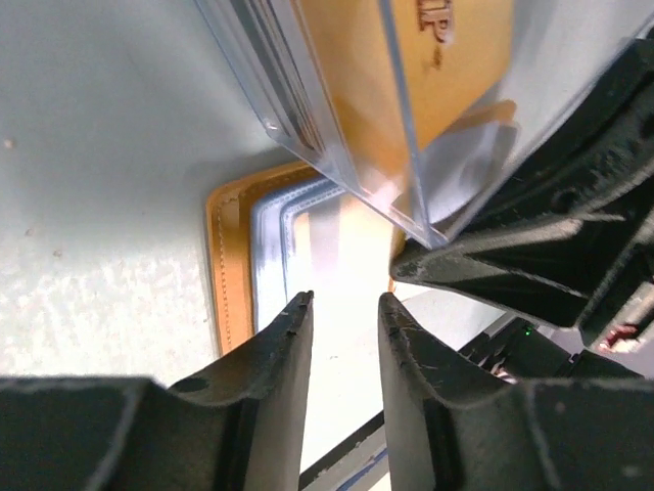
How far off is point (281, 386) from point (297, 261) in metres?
0.09

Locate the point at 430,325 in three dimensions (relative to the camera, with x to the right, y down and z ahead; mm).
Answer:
(76, 59, 318)

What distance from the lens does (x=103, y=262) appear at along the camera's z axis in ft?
0.38

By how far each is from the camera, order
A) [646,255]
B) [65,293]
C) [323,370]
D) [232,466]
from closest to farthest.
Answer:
[232,466], [65,293], [646,255], [323,370]

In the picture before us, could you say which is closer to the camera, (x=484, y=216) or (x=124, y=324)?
(x=124, y=324)

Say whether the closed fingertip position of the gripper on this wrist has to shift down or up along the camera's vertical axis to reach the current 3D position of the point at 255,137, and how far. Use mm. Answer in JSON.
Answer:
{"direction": "up", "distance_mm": 50}

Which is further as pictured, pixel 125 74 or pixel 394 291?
pixel 394 291

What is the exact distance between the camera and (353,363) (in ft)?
0.85

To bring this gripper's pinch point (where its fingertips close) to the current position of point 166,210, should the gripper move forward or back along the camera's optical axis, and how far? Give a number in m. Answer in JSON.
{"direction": "back", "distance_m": 0.028}

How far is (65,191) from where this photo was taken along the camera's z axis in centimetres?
10.1

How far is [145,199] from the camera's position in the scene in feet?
0.38

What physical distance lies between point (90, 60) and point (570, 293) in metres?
0.18

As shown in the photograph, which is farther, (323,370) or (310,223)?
(323,370)

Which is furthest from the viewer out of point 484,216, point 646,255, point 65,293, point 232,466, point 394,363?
point 484,216

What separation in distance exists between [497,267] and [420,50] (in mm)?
115

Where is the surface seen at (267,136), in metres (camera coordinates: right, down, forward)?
(-0.017, -0.032, 0.131)

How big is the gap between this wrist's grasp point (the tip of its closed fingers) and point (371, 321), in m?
0.10

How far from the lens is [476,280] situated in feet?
0.62

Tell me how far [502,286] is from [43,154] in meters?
0.17

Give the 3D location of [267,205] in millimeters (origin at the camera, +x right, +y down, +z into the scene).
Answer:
(-19, -13, 145)

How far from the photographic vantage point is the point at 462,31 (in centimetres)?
9.3

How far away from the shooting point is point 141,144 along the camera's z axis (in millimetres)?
107

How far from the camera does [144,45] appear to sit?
96 millimetres

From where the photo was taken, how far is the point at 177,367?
6.16 inches

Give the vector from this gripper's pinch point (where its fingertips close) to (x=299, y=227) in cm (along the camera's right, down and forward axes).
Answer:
(-1.6, -2.6, 1.3)

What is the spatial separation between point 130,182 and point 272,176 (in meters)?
0.04

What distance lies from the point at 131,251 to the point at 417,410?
89 millimetres
